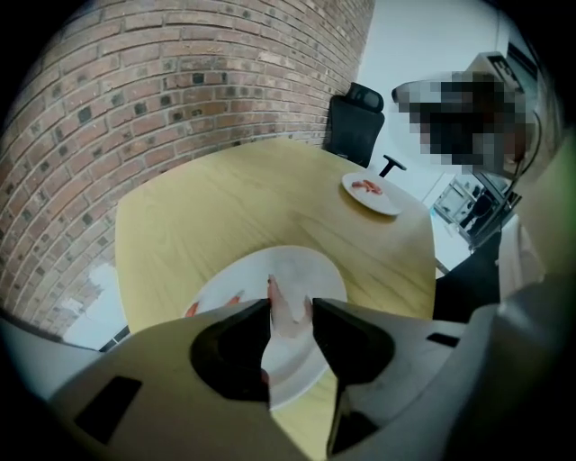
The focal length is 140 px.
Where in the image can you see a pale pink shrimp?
[289, 318]

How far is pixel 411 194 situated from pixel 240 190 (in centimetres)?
154.0

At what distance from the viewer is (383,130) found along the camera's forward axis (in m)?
0.920

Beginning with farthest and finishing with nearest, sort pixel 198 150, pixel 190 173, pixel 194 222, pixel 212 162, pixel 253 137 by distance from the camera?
1. pixel 253 137
2. pixel 198 150
3. pixel 212 162
4. pixel 190 173
5. pixel 194 222

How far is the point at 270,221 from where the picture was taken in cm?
19.3

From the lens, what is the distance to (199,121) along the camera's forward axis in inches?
14.37

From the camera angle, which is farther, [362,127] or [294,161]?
[362,127]

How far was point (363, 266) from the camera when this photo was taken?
160mm

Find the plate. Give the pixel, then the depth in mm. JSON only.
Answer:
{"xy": [310, 269], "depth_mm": 141}

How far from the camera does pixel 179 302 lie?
10.7 centimetres

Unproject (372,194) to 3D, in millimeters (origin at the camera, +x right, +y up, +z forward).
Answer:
(186, 84, 276)

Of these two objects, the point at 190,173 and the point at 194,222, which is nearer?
the point at 194,222

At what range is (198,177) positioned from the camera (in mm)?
253

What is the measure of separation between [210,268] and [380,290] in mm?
203

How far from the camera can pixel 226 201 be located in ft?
0.693

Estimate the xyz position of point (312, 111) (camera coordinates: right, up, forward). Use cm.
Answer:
(15.1, 82.5, 74.2)

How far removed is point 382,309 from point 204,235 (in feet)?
0.789

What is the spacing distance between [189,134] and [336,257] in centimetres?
62.7

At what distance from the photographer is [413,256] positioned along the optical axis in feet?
0.589
